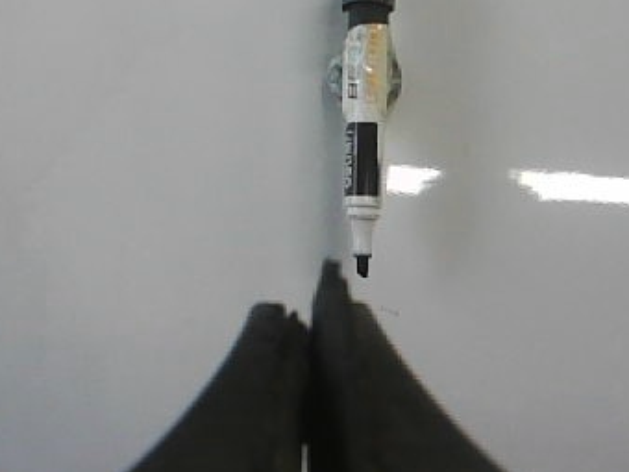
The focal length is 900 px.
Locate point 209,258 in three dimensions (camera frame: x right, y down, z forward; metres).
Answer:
(-0.042, 0.009, 0.366)

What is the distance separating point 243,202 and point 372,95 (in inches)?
2.72

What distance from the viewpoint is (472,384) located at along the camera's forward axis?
0.361 m

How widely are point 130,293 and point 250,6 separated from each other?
4.98 inches

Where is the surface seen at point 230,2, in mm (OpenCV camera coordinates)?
(-35, -96, 369)

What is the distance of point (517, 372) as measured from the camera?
361 mm

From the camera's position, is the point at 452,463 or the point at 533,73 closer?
the point at 452,463

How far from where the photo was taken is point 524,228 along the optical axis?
363 millimetres

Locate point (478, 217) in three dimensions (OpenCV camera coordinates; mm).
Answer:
(66, -8, 364)

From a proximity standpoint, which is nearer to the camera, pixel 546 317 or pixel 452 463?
pixel 452 463

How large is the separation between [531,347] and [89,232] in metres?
0.181

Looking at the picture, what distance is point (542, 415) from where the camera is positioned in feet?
1.183

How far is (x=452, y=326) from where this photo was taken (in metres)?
0.363

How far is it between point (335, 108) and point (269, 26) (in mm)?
44

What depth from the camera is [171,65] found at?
368 millimetres

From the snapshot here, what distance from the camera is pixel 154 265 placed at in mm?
366

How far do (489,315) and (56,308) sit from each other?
0.172m

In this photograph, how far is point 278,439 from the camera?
0.298ft

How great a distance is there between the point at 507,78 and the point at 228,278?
0.456ft

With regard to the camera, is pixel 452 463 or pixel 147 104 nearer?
pixel 452 463

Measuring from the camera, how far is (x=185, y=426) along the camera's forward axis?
9.1cm
